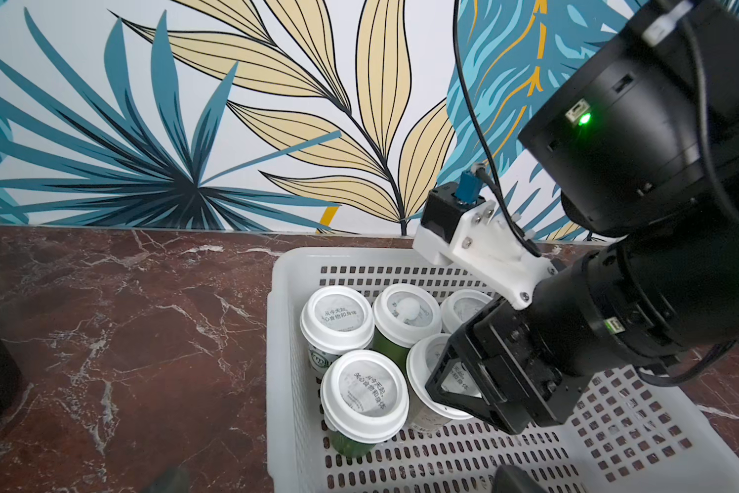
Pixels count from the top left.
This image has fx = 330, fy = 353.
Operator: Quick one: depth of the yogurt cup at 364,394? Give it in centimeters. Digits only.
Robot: 27.0
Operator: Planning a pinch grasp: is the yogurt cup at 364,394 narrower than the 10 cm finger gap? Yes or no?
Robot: Yes.
